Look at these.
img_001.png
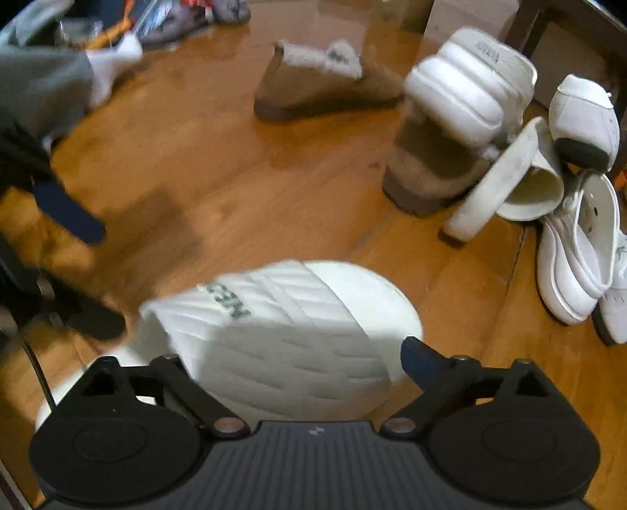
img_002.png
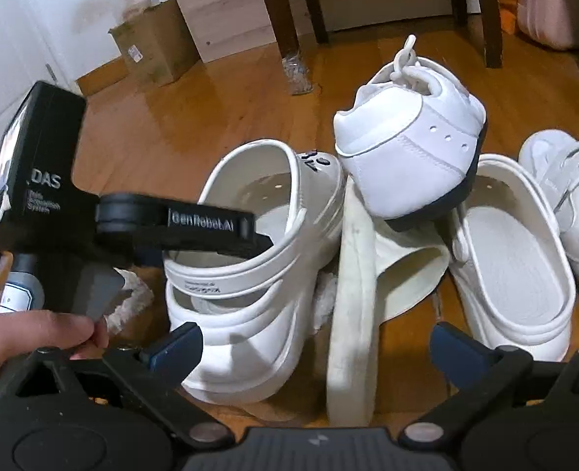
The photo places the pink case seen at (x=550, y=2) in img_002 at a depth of 50.8 cm.
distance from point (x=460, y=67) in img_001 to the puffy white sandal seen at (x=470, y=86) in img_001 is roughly 1.8 cm
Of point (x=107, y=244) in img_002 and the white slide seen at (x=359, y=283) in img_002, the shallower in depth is point (x=107, y=244) in img_002.
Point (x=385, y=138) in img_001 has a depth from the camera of 33.5 cm.
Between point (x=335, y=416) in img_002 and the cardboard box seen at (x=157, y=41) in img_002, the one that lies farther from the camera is the cardboard box seen at (x=157, y=41) in img_002.
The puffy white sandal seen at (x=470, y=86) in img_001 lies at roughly 16.4 cm from the camera.
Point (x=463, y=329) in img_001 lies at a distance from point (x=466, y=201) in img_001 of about 10.5 cm.
